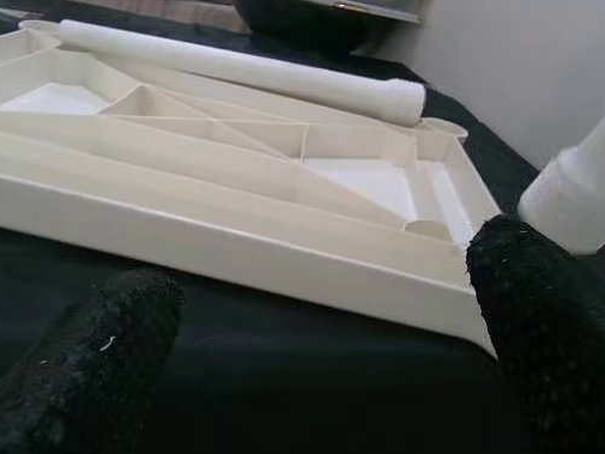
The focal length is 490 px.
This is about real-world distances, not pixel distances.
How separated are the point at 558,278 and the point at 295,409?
0.153 meters

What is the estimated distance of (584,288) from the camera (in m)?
0.071

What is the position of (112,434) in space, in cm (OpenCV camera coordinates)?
(-2.7, 3.0, 6.8)

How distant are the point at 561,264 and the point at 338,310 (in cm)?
16.3

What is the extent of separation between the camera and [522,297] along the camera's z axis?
8.0 centimetres

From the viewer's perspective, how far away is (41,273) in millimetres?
208

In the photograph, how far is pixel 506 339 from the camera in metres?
0.083

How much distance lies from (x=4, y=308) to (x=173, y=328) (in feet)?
0.443

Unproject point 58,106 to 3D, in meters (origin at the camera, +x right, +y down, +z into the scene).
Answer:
(-0.181, -0.089, 0.362)

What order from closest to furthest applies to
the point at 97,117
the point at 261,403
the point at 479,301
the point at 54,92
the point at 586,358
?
the point at 586,358
the point at 479,301
the point at 261,403
the point at 97,117
the point at 54,92

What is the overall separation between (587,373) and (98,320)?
6.8 cm

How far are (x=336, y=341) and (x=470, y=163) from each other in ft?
0.676

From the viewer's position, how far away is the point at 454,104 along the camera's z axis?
2.310 feet

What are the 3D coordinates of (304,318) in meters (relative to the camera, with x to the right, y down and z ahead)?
(0.001, 0.042, 0.226)

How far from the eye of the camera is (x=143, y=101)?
1.222 ft

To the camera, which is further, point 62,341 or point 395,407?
point 395,407

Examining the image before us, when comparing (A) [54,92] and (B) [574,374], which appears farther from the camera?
(A) [54,92]

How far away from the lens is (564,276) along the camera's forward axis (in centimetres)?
7.4

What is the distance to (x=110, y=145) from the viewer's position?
0.951 ft

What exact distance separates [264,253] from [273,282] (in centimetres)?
1.6

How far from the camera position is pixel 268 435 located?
20.3 cm

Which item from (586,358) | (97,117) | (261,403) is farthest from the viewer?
(97,117)

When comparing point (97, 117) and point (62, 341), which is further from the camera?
point (97, 117)
